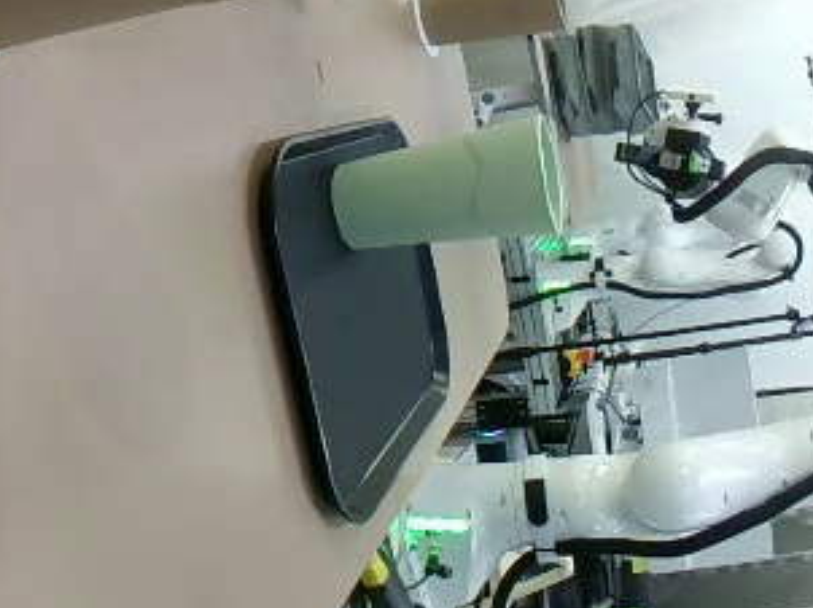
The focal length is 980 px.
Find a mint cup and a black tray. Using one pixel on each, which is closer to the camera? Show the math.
Mint cup: at (491, 184), depth ≈ 65.4 cm
Black tray: at (359, 313), depth ≈ 73.0 cm
Depths: 65.4 < 73.0
Closer to the camera: mint cup
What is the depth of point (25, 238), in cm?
37.9
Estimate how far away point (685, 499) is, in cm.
105.5
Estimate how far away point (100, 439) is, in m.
0.412
